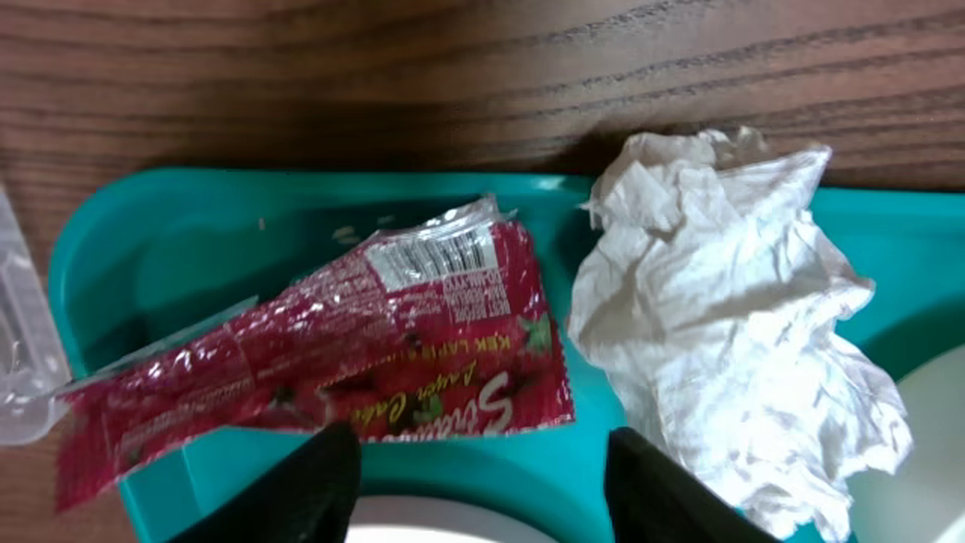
Which is horizontally closer to the left edge of the image, the white tissue or the red wrapper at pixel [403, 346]?

the red wrapper

If a robot sorting these two by position mixed up its rule and ordered them left-to-right instead of right-to-left, which comes first, the red wrapper or the white tissue?

the red wrapper

